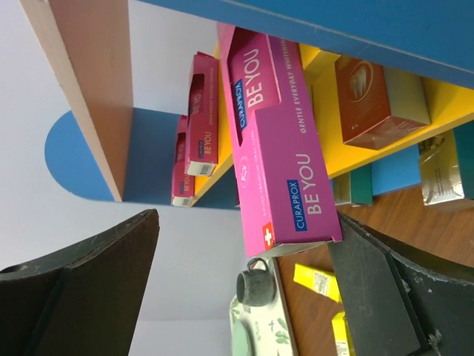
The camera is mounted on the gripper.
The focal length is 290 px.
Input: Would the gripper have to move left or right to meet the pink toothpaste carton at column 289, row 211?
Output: right
